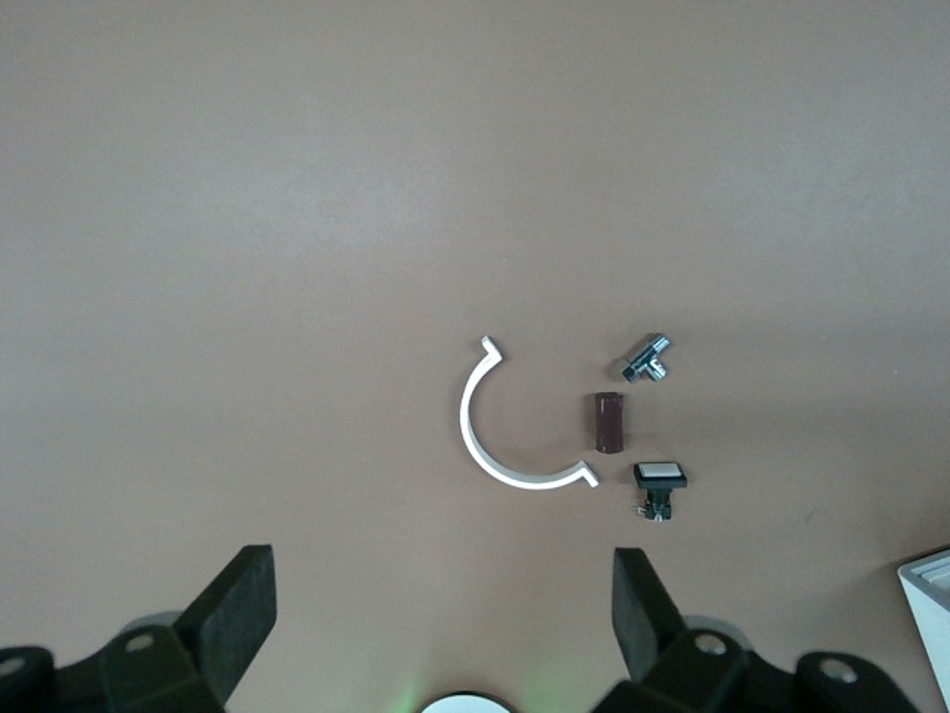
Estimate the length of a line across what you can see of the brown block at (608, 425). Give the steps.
Physical size ~ 6.6 cm
Opposite edges: (608, 392), (608, 453)
Size in pixels = 453 - 392 = 61 px
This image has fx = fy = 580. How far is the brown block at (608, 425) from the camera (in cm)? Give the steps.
Distance from the camera = focal length * physical size / size in pixels = 580 * 6.6 / 61 = 62.8 cm
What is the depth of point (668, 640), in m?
0.112
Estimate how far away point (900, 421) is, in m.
0.612
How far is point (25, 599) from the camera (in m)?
0.730
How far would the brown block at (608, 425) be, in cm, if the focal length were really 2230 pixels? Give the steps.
Distance from the camera = focal length * physical size / size in pixels = 2230 * 6.6 / 61 = 241.3 cm
